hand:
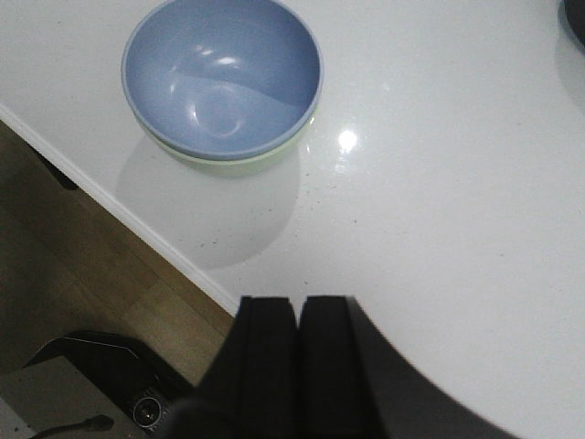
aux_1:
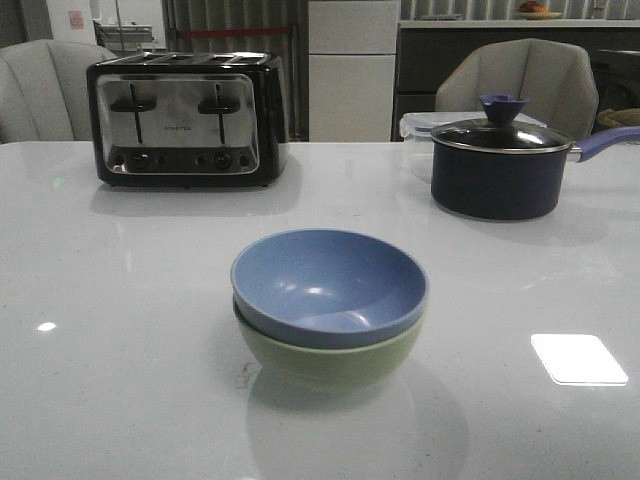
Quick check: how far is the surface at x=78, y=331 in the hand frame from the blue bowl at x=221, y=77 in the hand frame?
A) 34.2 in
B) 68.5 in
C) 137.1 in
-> A)
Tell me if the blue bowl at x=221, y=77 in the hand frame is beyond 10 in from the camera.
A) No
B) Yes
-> B)
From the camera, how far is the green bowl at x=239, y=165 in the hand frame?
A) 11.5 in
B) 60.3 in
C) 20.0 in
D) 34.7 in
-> A)
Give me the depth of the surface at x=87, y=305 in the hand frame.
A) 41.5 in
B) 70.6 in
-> A)
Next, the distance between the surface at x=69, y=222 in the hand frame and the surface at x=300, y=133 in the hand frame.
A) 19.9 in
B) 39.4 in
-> B)
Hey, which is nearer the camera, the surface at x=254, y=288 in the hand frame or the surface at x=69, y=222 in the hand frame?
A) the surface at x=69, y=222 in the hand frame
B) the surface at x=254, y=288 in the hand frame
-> B)
